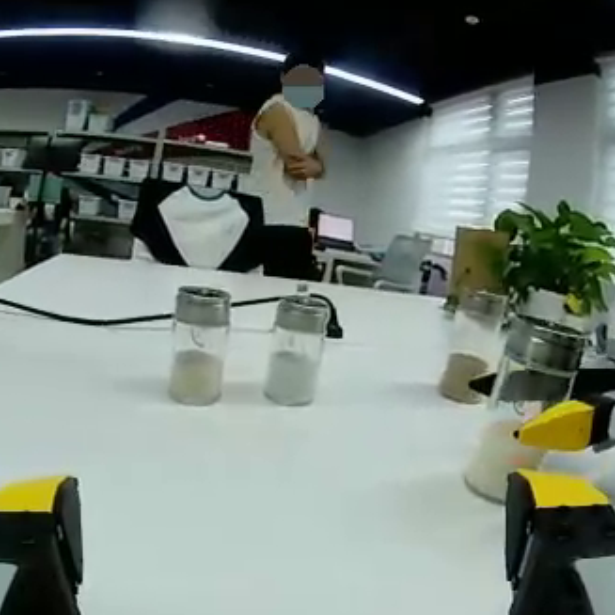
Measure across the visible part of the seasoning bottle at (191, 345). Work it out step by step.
Actual span ≈ 4.1 cm
Edge pixels: (173, 344), (226, 348)
Span in pixels = √((226 - 173)² + (348 - 344)²) = 53 px
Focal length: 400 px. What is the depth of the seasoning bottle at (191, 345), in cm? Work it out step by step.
Distance from the camera = focal length · actual span / span in pixels = 400 · 4.1 / 53 = 30.9 cm
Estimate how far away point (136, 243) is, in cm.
112.5
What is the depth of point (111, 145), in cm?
429.3
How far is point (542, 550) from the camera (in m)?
0.064
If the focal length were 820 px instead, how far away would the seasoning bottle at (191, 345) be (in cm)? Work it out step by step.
Distance from the camera = focal length · actual span / span in pixels = 820 · 4.1 / 53 = 63.4 cm
